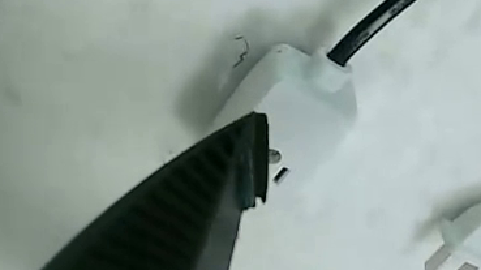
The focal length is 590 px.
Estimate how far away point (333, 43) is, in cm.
16.3
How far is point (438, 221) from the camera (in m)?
0.201
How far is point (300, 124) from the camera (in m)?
0.154
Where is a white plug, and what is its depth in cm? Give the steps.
Pixel: (304, 93)
Endpoints: (250, 72), (332, 154)
Size in the image = sqrt((332 - 250)^2 + (154 - 72)^2) = 116 px
Actual size: about 3.1 cm
Distance from the camera = focal length * actual size / size in the image = 590 * 3.1 / 116 = 15.8 cm
